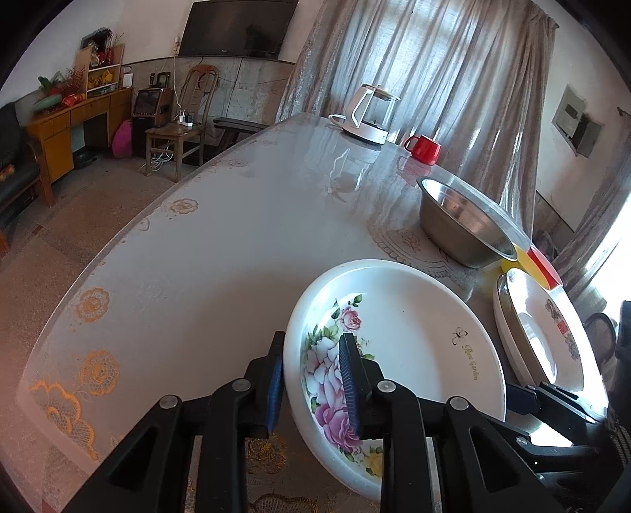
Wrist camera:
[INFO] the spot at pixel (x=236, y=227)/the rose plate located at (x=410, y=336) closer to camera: The rose plate located at (x=410, y=336).
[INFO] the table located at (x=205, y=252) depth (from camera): 6.3 inches.
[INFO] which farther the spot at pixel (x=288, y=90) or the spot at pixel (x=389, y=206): The spot at pixel (x=288, y=90).
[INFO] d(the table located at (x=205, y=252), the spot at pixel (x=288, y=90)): 75.5 inches.
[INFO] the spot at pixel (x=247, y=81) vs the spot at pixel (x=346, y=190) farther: The spot at pixel (x=247, y=81).
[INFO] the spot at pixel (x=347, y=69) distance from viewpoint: 50.8 inches.
